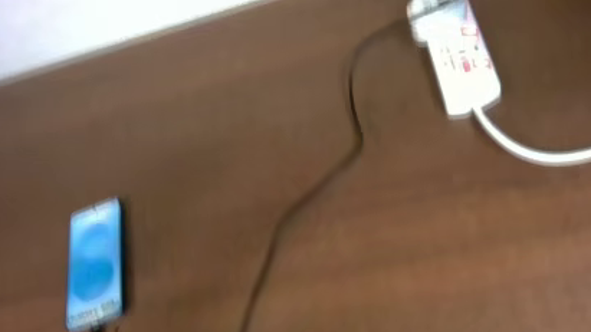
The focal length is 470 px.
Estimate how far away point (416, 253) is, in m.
0.484
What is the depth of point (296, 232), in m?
0.528
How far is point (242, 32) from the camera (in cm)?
71.3
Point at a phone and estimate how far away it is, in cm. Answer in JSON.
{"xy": [97, 263], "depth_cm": 56.3}
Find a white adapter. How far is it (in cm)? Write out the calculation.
Pixel: (445, 28)
Edge pixels: (431, 54), (480, 35)
Size in pixels = √((480 − 431)² + (54 − 35)²) = 53 px
Real size ≈ 6.5 cm
Distance = focal length × real size / size in pixels = 470 × 6.5 / 53 = 57.6 cm
